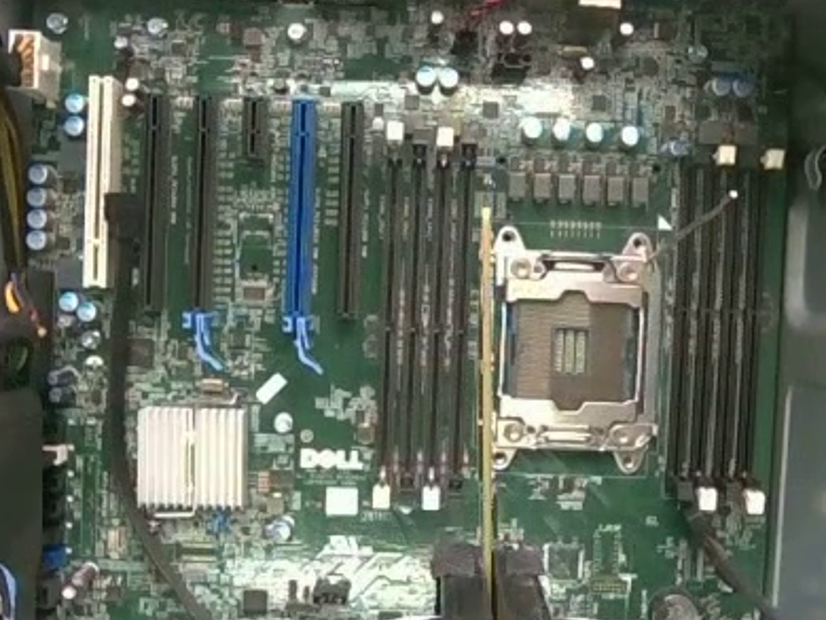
<question>Imagine looking back at the camera from the far side of the scene. Would the finned silver heatsink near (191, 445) be on your right or left compared to the CPU socket?</question>
<answer>right</answer>
<question>If this photo were printed on thin paper and viewed through the back against a light, would the CPU socket appear to the left or right of the finned silver heatsink?</question>
<answer>left</answer>
<question>If y counts upward from the bottom of the image, does min(y of the CPU socket, y of the finned silver heatsink) equal the y of the CPU socket?</question>
<answer>no</answer>
